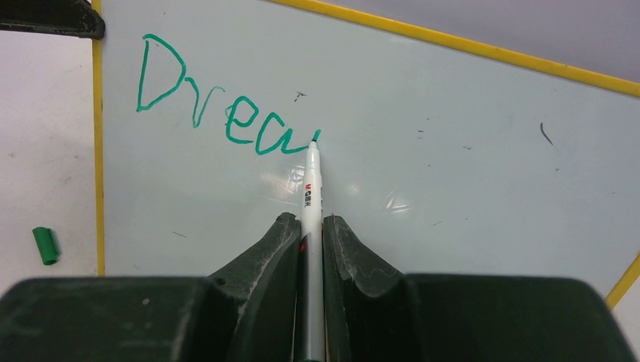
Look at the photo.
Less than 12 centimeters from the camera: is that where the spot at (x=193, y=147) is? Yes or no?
no
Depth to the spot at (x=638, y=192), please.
17.0 centimeters
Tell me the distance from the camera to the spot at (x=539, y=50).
54.7 centimeters
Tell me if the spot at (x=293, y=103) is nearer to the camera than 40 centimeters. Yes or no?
yes
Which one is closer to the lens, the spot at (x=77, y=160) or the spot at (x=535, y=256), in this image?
the spot at (x=535, y=256)
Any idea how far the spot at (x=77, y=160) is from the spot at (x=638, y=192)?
50.3 centimeters
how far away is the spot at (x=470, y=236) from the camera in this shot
19.7 centimeters
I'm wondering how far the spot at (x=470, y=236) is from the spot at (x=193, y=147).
18.4 centimeters
